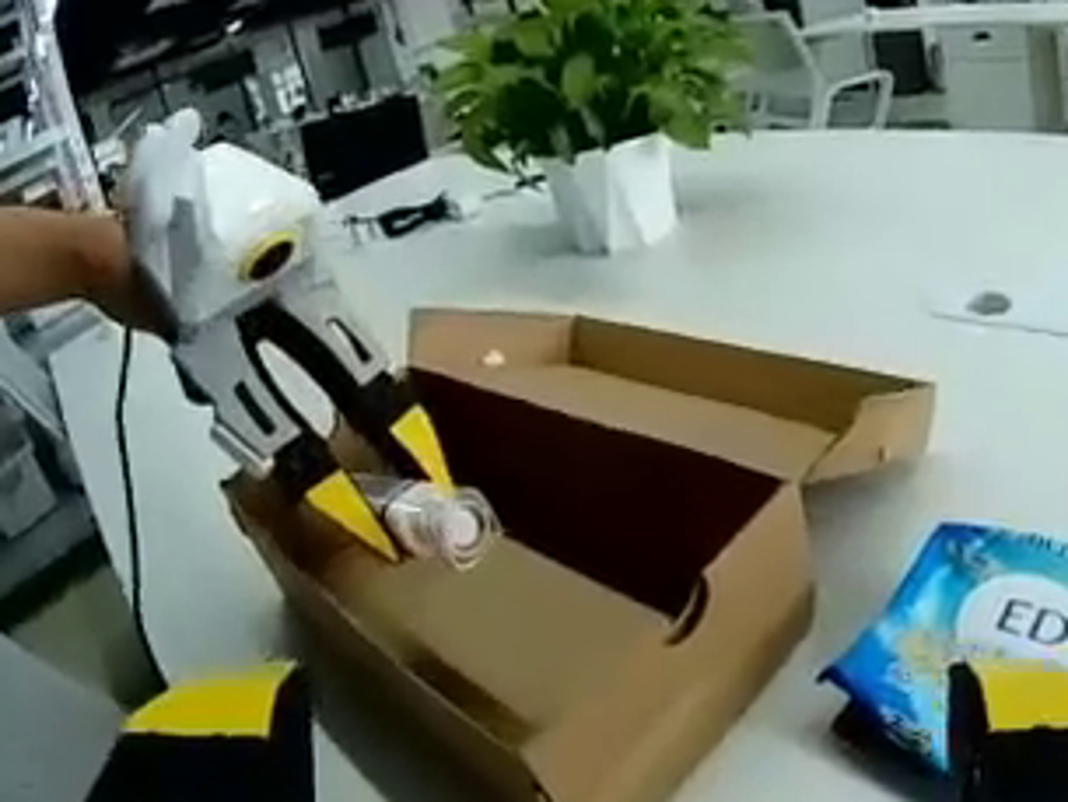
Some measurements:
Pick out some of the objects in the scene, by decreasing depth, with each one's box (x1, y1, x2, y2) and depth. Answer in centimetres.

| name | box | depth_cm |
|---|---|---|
| white office chair | [735, 14, 893, 130] | 303.1 |
| computer monitor | [301, 95, 427, 200] | 286.6 |

